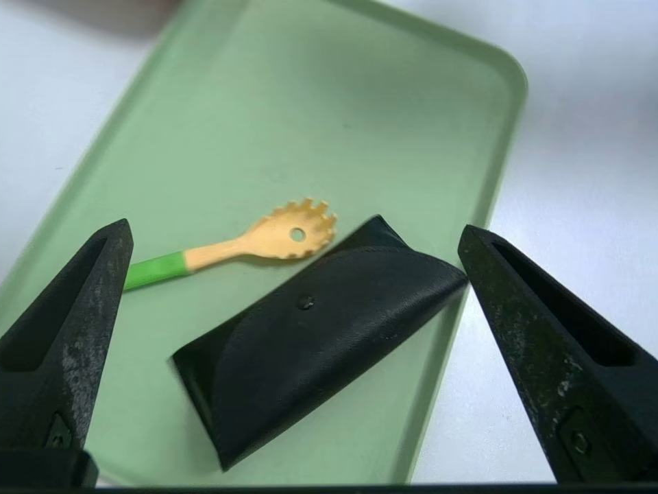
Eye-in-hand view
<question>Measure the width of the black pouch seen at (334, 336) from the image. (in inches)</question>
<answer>About 2.6 inches.</answer>
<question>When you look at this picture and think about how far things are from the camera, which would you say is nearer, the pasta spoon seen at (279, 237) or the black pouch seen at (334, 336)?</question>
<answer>The black pouch.</answer>
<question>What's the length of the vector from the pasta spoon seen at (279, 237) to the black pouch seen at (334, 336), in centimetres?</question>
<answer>About 7.6 centimetres.</answer>
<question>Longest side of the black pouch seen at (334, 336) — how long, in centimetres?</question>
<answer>About 16.1 centimetres.</answer>
